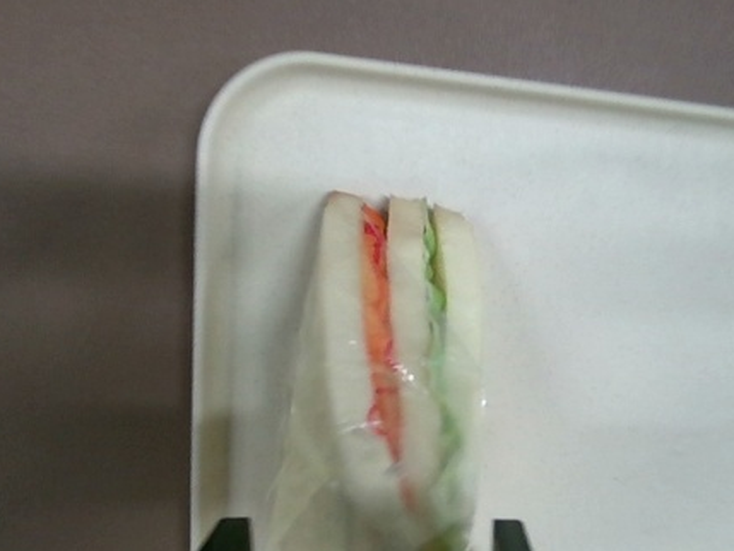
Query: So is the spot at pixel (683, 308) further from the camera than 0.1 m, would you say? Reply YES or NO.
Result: YES
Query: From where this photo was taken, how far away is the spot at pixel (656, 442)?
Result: About 0.255 m.
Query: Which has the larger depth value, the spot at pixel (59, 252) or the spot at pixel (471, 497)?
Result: Farther: the spot at pixel (59, 252)
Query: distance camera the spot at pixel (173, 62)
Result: It's roughly 0.224 m from the lens.
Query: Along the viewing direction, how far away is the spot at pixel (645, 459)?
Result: Estimated at 0.256 m.
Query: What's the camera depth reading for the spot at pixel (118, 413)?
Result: About 0.239 m.
